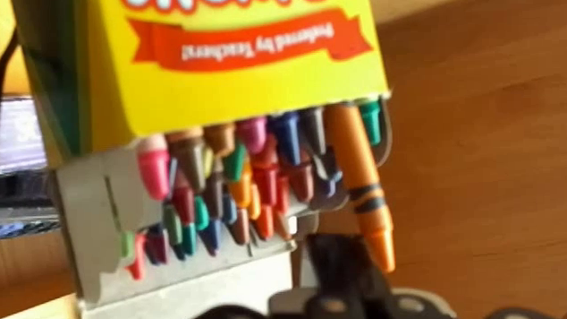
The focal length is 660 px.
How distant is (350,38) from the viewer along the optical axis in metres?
0.163

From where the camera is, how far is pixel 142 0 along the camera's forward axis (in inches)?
5.26

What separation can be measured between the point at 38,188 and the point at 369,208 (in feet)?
0.527

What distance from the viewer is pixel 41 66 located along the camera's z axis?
0.159 metres

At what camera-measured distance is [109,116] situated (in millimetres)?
133

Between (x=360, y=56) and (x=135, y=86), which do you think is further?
(x=360, y=56)

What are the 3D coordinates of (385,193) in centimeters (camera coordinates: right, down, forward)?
(8.8, 3.1, 58.9)

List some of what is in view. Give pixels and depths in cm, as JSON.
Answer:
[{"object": "crayon box", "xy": [229, 12], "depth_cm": 14.4}, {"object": "orange crayon", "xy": [358, 166], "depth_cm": 16.2}]

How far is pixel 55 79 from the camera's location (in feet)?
0.504

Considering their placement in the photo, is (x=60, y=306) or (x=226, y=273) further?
(x=60, y=306)

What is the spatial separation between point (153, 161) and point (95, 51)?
25mm

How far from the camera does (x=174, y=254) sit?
18.7 cm

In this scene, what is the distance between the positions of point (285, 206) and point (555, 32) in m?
0.398

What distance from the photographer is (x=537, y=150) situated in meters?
0.529

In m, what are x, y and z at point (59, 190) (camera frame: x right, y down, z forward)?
(-0.058, 0.008, 0.165)

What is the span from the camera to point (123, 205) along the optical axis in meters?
0.140

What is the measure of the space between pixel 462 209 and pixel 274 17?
440 millimetres

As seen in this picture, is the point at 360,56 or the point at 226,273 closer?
the point at 360,56
